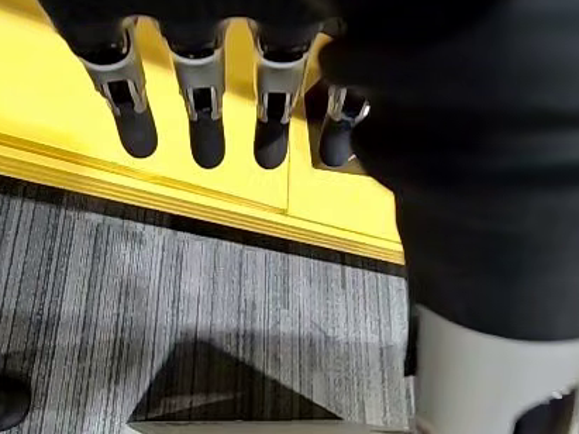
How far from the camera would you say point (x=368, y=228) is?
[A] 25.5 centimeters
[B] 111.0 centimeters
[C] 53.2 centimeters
C
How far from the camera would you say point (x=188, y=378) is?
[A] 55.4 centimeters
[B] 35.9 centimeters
A
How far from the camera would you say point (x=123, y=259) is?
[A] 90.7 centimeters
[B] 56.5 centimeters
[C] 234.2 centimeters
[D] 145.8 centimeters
B
